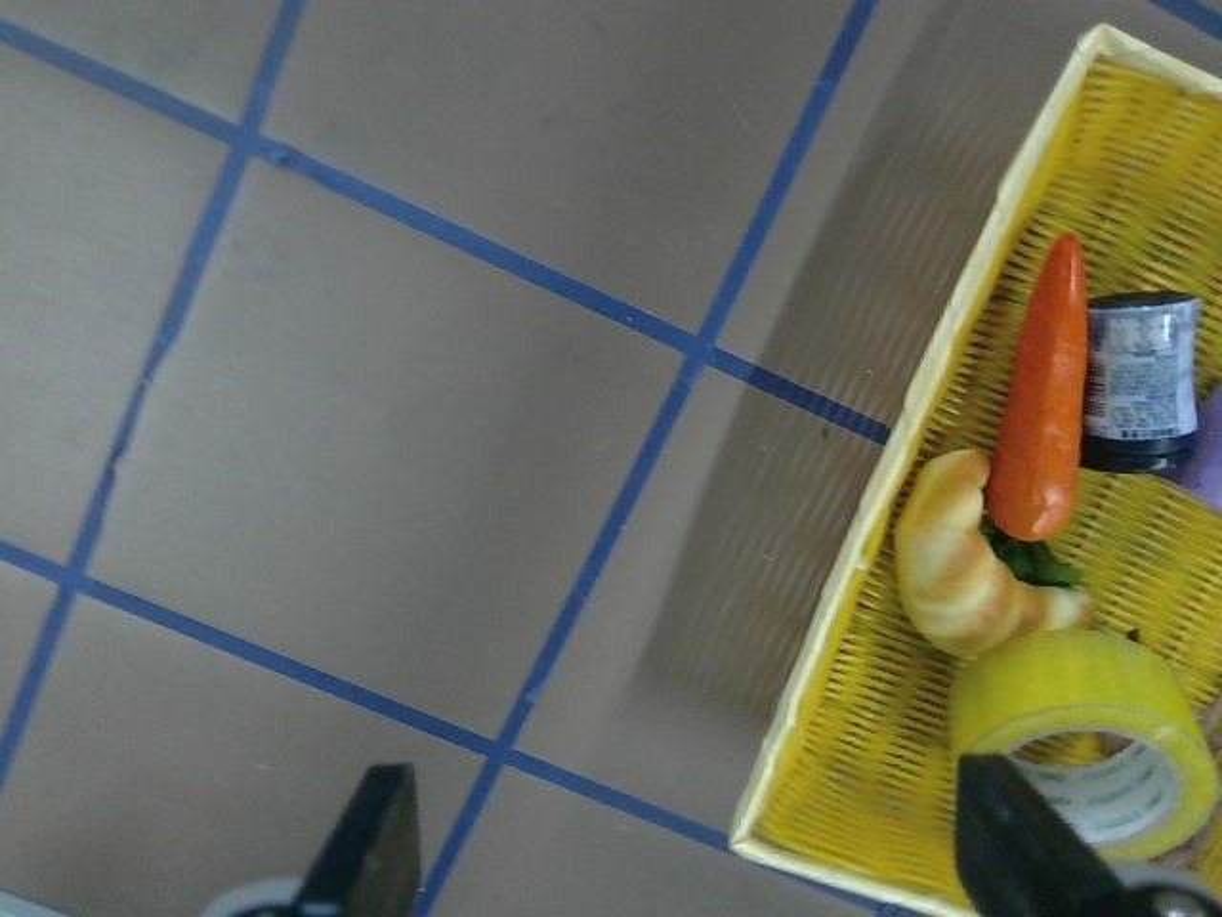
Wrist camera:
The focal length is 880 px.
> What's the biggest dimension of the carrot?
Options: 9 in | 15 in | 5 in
5 in
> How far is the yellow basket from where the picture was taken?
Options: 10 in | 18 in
18 in
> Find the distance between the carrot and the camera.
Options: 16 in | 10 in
16 in
